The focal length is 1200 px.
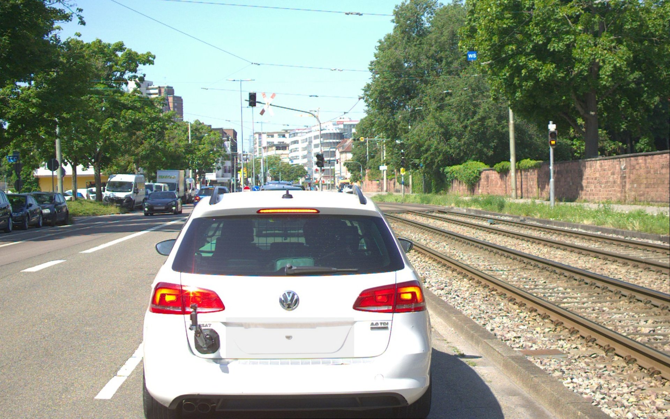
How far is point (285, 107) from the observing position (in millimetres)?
64779

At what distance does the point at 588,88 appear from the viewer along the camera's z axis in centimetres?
5563

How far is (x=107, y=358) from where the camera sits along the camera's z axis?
10237 millimetres

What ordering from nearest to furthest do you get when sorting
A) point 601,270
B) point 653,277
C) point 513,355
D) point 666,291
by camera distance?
point 513,355 → point 666,291 → point 653,277 → point 601,270

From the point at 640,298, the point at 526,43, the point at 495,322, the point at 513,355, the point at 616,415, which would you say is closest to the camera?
the point at 616,415

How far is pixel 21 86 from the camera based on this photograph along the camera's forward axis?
2063 inches

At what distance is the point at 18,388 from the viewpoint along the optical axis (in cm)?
884

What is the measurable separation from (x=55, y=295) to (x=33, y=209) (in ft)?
105

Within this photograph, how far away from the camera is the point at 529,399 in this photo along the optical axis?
27.5 feet

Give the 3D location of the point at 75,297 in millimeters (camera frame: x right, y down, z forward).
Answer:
(-3337, 1189, 15481)

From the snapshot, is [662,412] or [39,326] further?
[39,326]

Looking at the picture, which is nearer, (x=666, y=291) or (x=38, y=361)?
(x=38, y=361)

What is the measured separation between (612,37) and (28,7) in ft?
80.0

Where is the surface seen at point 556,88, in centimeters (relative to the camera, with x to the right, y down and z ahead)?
(1072, -554, 5737)

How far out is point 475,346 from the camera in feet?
35.9

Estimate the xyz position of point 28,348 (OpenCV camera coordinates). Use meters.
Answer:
(-2.78, 1.30, 10.90)

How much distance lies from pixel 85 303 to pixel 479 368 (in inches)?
258

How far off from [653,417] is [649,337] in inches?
163

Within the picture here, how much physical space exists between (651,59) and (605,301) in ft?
143

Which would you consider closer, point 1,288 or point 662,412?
point 662,412

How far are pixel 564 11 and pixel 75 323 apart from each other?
42.6 meters

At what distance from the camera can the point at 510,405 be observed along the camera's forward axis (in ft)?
26.9

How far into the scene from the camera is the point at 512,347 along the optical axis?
394 inches
